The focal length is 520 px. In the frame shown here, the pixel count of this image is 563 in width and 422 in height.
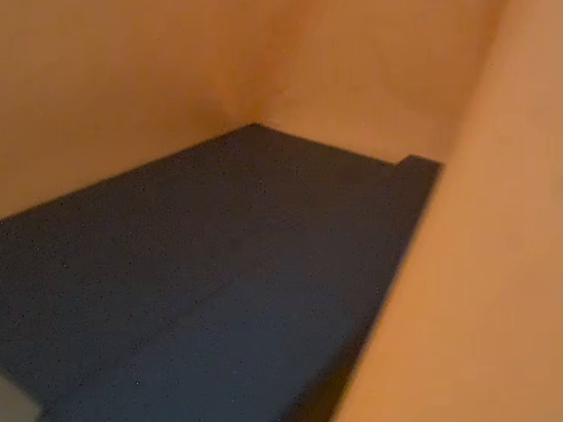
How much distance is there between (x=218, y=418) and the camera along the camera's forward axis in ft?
0.216

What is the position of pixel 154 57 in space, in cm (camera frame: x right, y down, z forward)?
(-3.0, -3.3, 12.4)

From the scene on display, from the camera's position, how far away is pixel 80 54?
10.4 centimetres

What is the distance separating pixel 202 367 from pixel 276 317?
0.018m

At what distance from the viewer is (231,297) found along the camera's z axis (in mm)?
90

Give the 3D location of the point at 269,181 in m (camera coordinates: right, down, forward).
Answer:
(-0.004, -0.006, 0.134)

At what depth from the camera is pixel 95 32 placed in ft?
0.348

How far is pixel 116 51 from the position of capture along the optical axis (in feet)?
0.367

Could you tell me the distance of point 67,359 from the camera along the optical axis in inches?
2.70

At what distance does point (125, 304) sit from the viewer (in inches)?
3.21

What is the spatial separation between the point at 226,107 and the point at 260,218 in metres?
0.051

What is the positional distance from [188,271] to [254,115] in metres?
0.086

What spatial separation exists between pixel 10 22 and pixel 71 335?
0.054 m

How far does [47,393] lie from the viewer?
0.063 metres

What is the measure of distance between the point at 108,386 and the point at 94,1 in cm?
7.4

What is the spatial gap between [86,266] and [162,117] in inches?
2.14

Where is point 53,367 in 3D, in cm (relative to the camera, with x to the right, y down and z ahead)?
(-3.2, 2.1, 6.7)

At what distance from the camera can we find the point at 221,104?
0.509 ft
